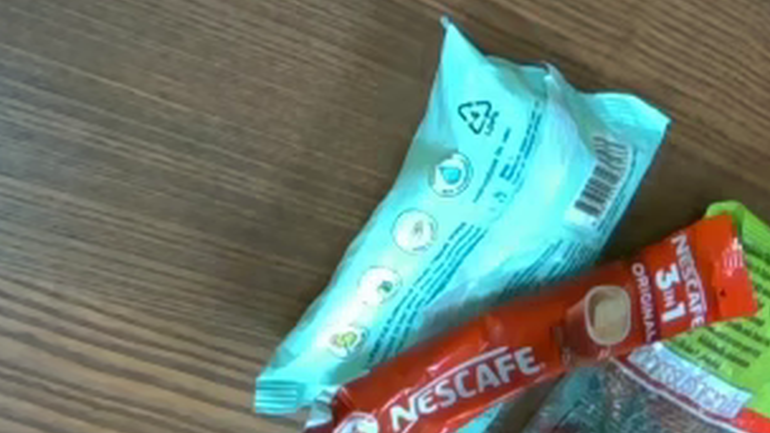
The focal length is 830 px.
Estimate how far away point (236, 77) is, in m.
0.23
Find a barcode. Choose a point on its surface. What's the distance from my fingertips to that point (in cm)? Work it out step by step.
Where the fingertips would meet: pixel (369, 427), depth ≈ 9.5 cm
Barcode: pixel (611, 150), depth ≈ 24.2 cm
Forward = object depth − fingertip depth = 24.2 − 9.5 = 14.7 cm
Right of the fingertips ≈ 7.0 cm
Down from the fingertips ≈ -2.9 cm
Straight-line distance = √(forward² + right² + down²) = √(14.7² + 7.0² + (-2.9)²) = 16.5 cm
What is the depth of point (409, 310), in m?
0.24
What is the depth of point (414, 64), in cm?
24.6
